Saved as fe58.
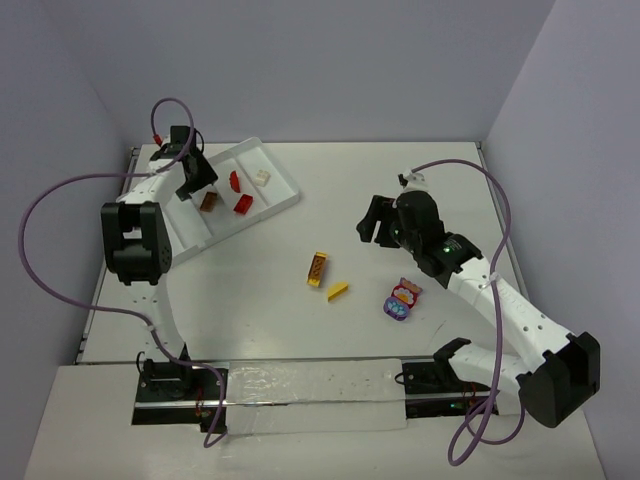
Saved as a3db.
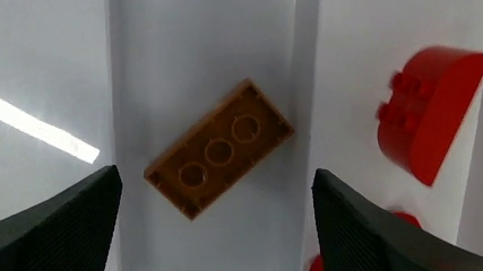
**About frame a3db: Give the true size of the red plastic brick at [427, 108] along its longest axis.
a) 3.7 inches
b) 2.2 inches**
b

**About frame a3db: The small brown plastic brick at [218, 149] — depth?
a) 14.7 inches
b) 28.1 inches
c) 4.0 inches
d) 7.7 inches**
d

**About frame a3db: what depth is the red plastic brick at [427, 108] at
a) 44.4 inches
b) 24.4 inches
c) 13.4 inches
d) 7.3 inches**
d

